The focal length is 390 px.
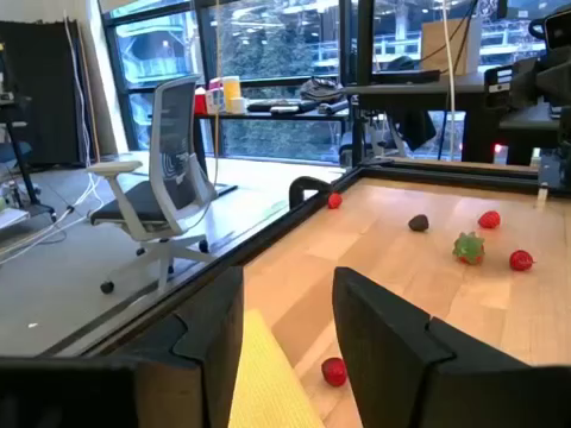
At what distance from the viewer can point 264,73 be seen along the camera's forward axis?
12.594 ft

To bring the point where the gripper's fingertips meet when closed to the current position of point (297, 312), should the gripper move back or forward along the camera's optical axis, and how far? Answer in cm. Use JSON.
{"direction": "forward", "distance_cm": 30.2}

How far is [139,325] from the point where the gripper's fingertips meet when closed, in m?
0.324

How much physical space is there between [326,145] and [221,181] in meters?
1.078

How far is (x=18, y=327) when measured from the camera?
1753 mm

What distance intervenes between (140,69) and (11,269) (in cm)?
285.6

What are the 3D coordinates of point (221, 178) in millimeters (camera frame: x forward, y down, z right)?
(3823, -351, -645)

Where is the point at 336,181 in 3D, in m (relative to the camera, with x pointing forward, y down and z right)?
(0.762, -0.064, 0.097)

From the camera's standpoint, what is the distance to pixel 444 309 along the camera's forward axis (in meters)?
0.405

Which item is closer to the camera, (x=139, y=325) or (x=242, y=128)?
(x=139, y=325)

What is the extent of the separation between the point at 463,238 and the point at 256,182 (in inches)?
128.86

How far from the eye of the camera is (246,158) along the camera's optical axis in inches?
165.06

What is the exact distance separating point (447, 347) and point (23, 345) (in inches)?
81.42

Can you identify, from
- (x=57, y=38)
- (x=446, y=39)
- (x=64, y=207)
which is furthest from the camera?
(x=57, y=38)

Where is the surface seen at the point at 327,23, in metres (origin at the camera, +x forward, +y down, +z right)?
(3.530, -1.736, 0.376)

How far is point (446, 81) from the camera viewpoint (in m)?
1.077

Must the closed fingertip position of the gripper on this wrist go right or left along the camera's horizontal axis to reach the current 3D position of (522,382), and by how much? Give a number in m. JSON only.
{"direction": "right", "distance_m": 0.023}

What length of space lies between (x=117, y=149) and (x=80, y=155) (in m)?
0.504

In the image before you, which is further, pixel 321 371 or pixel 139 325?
pixel 139 325

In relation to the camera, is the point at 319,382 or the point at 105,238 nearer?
the point at 319,382

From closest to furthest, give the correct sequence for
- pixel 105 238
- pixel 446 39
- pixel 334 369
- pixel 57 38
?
pixel 334 369
pixel 446 39
pixel 105 238
pixel 57 38

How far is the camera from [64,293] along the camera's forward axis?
2.022 m

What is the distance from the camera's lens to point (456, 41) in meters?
1.146

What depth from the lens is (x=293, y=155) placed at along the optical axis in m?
3.959

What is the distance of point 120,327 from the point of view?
378 millimetres

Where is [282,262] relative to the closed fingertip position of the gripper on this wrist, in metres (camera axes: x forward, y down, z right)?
(0.403, 0.044, -0.007)

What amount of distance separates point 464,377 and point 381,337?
2.4 cm
